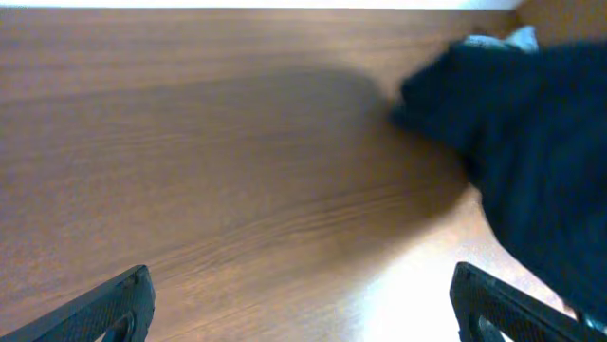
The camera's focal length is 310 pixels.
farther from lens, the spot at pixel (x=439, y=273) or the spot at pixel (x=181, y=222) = the spot at pixel (x=439, y=273)
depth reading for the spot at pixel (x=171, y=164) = 419 mm
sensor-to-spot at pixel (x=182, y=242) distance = 390 mm
